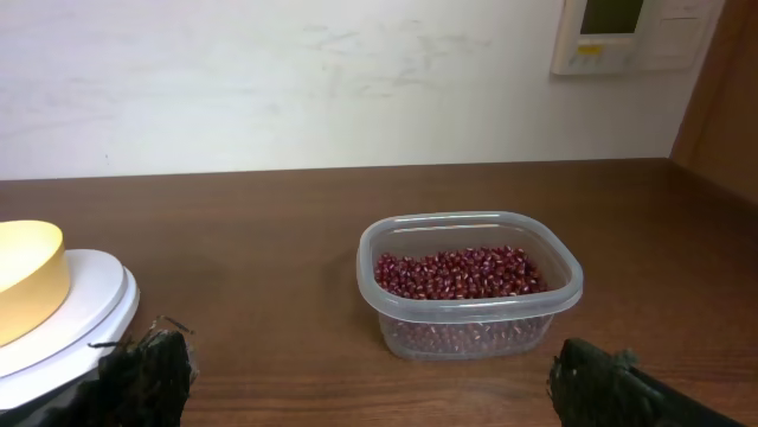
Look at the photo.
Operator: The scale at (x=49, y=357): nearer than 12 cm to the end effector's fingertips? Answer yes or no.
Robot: no
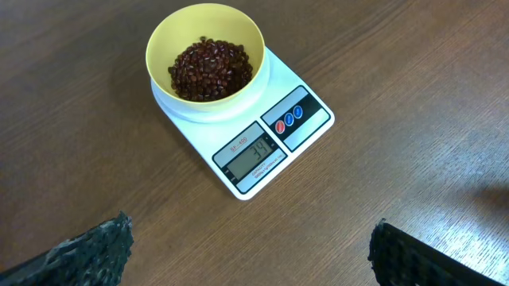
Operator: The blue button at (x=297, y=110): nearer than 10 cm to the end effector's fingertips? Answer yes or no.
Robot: no
